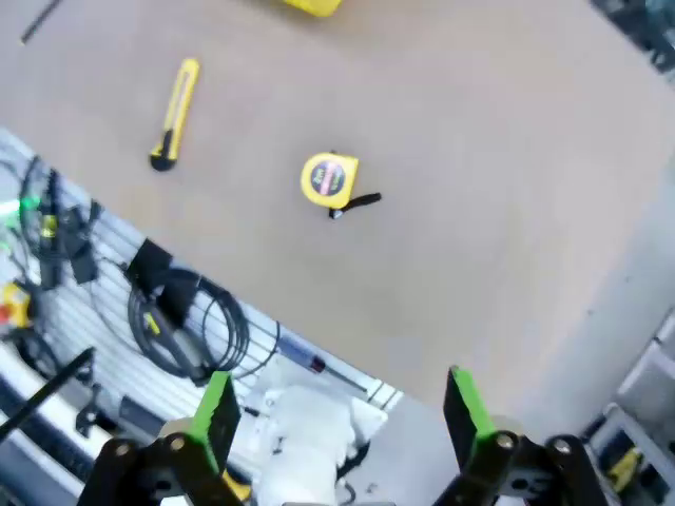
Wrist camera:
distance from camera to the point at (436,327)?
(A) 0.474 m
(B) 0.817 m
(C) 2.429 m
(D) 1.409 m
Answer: (A) 0.474 m
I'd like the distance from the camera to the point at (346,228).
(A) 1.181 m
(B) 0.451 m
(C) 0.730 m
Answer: (B) 0.451 m
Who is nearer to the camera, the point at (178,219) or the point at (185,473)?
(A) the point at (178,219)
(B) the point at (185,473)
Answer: (B) the point at (185,473)
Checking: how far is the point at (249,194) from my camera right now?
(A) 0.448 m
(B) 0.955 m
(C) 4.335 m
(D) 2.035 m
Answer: (A) 0.448 m
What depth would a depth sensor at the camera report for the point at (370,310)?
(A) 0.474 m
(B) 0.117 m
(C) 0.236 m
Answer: (A) 0.474 m
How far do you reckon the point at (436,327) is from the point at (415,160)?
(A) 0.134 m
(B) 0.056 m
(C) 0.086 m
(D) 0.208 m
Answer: (D) 0.208 m
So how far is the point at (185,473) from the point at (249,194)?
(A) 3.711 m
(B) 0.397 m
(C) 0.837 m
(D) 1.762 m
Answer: (B) 0.397 m
